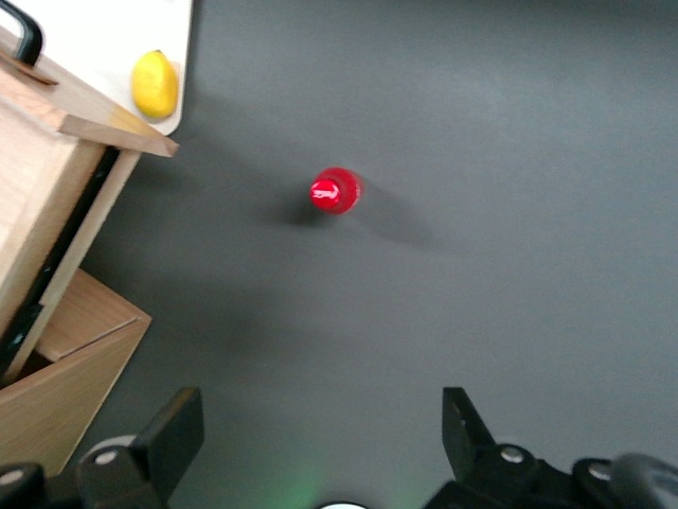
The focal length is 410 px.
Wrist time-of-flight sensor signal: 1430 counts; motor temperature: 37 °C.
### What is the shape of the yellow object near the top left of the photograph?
Oval, with a slightly pointed end

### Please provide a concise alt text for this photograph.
A robot gripper is positioned above a grey surface holding a red bottle, with a set of drawers and a yellow fruit to the left.

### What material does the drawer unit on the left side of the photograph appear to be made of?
The drawer unit appears to be made of light-coloured wood.

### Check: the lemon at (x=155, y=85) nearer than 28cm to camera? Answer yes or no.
No

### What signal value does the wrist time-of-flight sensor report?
1430 counts

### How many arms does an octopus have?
Eight arms

